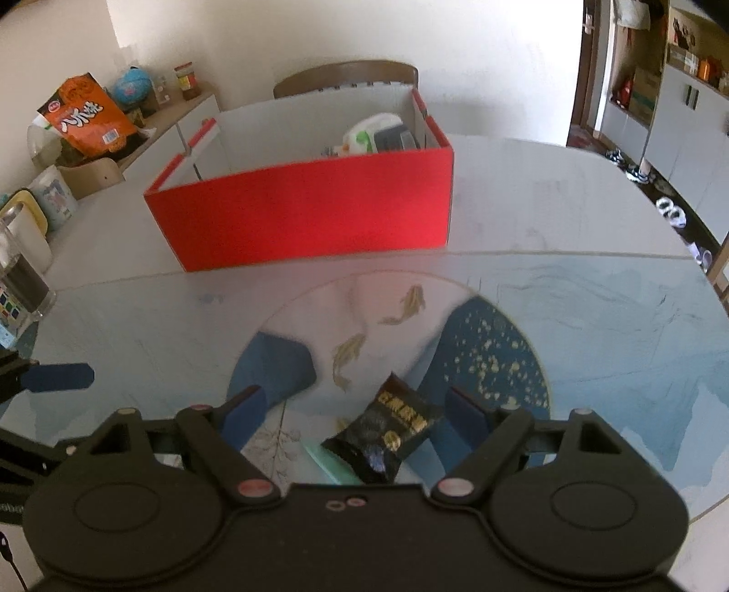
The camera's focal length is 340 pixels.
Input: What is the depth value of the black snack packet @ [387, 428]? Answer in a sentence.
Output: The range from the camera to the black snack packet @ [387, 428] is 0.189 m.
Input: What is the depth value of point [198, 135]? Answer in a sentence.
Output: The range from the camera to point [198, 135] is 0.350 m.
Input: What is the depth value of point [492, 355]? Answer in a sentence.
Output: The range from the camera to point [492, 355] is 0.247 m.
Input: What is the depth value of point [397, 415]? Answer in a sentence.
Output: The range from the camera to point [397, 415] is 0.194 m.
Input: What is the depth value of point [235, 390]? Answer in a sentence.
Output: The range from the camera to point [235, 390] is 0.251 m.
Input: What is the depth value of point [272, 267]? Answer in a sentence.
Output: The range from the camera to point [272, 267] is 0.333 m.
